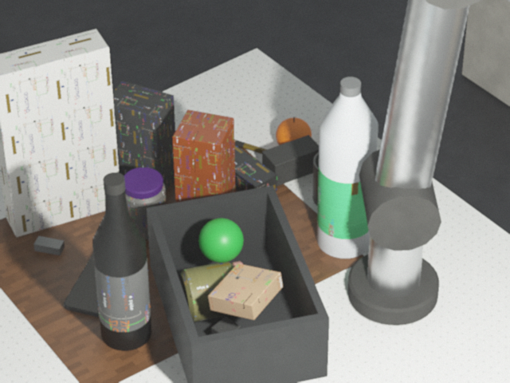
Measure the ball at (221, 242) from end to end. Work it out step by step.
Actual size ≈ 6.4 cm
Opposite edges: (221, 219), (221, 262)
Size in the image = 262 − 219 = 43 px
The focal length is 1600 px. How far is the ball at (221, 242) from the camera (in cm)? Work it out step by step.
Depth = focal length × actual size ÷ size in the image = 1600 × 6.4 ÷ 43 = 238.1 cm
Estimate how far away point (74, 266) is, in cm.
251.8
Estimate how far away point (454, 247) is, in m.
2.547
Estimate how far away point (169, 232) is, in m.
2.467
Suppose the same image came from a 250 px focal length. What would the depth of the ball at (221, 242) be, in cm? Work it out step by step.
Depth = focal length × actual size ÷ size in the image = 250 × 6.4 ÷ 43 = 37.2 cm
